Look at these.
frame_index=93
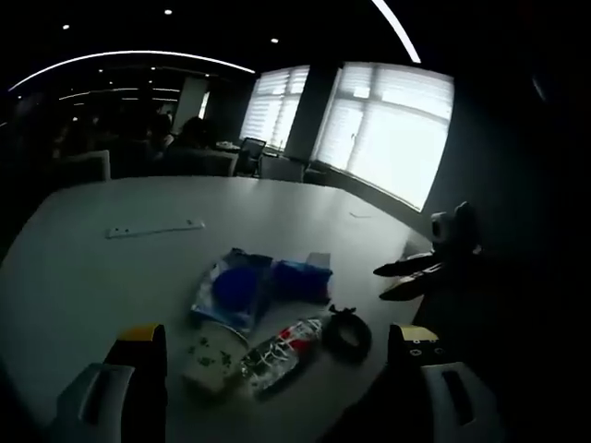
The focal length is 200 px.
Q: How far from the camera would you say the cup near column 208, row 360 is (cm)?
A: 19.1cm
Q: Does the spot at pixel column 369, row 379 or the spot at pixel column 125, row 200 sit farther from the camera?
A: The spot at pixel column 125, row 200
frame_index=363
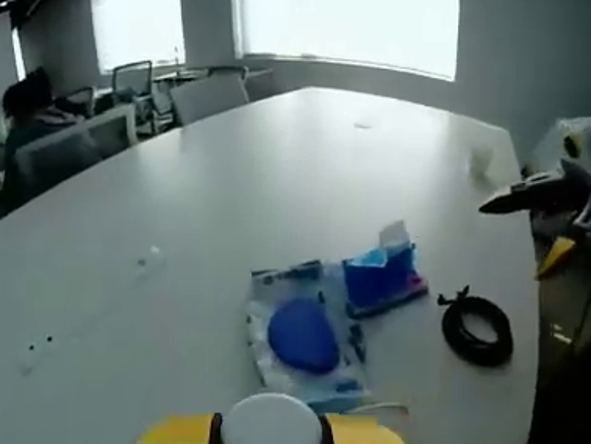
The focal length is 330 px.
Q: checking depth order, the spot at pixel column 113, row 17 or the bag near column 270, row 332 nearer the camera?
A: The bag near column 270, row 332
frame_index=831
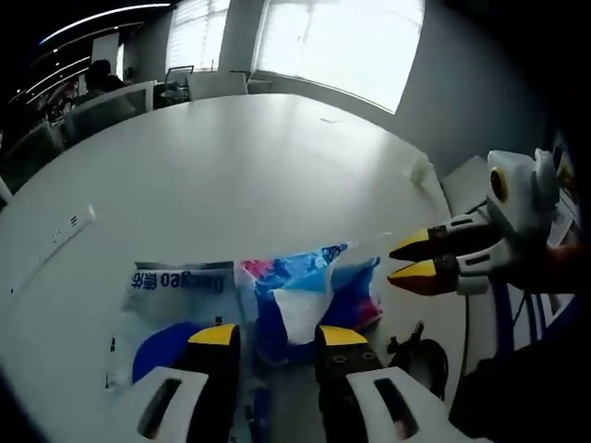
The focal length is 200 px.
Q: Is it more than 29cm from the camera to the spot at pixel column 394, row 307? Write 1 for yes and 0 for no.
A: 0
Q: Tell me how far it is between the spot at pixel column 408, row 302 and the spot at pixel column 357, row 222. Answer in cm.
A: 13.2cm
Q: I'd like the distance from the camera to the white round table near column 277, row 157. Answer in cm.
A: 35.8cm
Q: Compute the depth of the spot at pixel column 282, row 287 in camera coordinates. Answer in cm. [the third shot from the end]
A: 40.5cm
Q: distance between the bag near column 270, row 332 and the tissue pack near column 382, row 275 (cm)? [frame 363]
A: 16.3cm
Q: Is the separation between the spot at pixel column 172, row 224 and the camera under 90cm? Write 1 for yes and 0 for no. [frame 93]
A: 1
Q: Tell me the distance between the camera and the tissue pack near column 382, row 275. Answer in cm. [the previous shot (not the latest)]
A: 42.5cm
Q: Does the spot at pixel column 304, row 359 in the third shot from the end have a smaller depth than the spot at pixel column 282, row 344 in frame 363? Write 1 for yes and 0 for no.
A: 1
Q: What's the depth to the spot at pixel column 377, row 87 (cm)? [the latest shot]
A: 138.4cm
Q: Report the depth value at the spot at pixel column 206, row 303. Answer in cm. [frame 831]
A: 15.1cm
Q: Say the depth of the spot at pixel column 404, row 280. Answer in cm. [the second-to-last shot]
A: 44.0cm
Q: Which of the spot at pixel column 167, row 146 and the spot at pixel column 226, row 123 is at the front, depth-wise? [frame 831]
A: The spot at pixel column 167, row 146
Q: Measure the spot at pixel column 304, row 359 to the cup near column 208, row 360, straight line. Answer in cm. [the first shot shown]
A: 15.7cm
